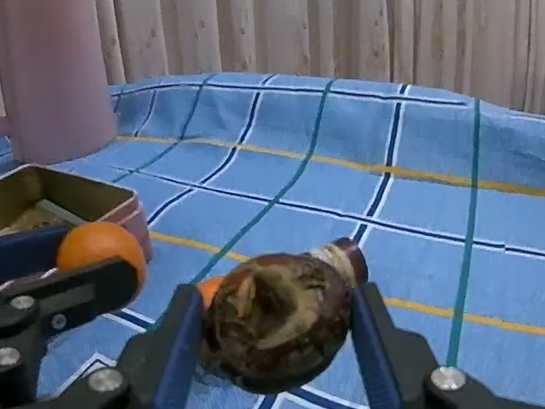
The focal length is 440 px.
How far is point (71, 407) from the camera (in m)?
0.067
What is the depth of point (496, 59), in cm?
184.8
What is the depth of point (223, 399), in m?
0.185
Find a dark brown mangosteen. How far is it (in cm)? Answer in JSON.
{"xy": [276, 330], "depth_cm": 10.4}
